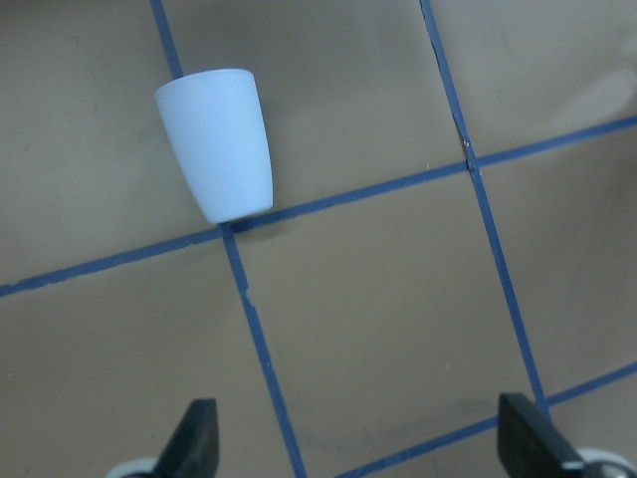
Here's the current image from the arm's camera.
From the camera, pixel (287, 351) is more distant than pixel (524, 405) by 10.9 in.
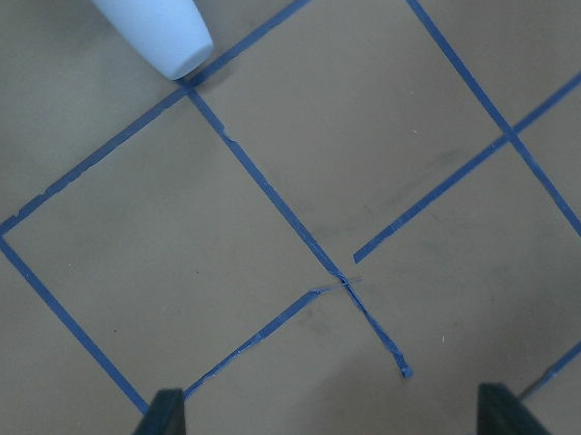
From the camera, pixel (458, 265) is more distant than pixel (492, 410) by 15.2 in.
